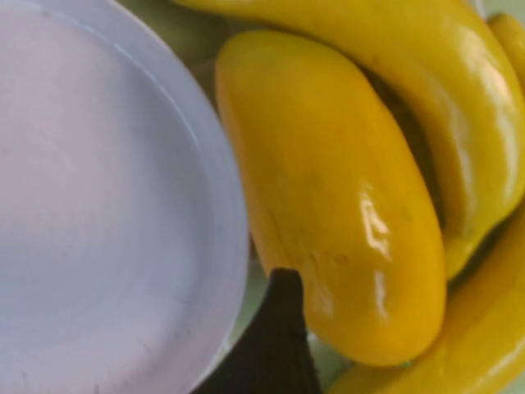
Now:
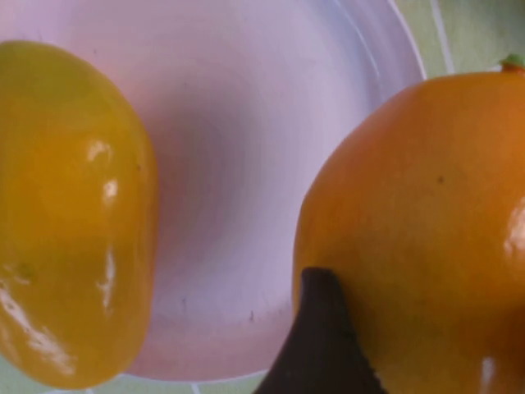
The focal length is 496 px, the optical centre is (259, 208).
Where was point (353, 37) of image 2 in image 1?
[171, 107]
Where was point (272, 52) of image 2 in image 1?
[91, 120]
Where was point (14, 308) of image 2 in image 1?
out of view
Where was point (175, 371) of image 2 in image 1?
out of view
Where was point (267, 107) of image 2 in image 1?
[90, 173]
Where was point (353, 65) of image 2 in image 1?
[173, 134]
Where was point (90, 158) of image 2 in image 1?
out of view
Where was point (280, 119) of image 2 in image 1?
[104, 185]
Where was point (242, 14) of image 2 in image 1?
[58, 84]
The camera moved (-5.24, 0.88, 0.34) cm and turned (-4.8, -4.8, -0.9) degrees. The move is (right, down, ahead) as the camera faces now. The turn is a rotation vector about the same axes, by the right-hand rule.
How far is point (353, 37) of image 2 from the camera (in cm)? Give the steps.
In image 1: (171, 107)
Lens distortion: small
With the camera's turn undone = (171, 107) rotated by (4.8, 4.8, 0.9) degrees = (214, 63)
Shift in x = 214 - 353 = -139 px
Pixels from centre = 214 - 259 = -45 px
Depth = (focal length * move right - pixels from centre * move ahead) / shift = (496 * (-5.24) - (-45) * 0.34) / (-139) = (-2599.04 - (-15.3)) / (-139) = -2583.74 / (-139) = 18.6 cm
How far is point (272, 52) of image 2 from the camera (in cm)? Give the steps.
In image 1: (91, 120)
Lens distortion: small
With the camera's turn undone = (91, 120) rotated by (4.8, 4.8, 0.9) degrees = (135, 77)
Shift in x = 135 - 272 = -137 px
Pixels from centre = 135 - 259 = -124 px
Depth = (focal length * move right - pixels from centre * move ahead) / shift = (496 * (-5.24) - (-124) * 0.34) / (-137) = (-2599.04 - (-42.16)) / (-137) = -2556.88 / (-137) = 18.7 cm
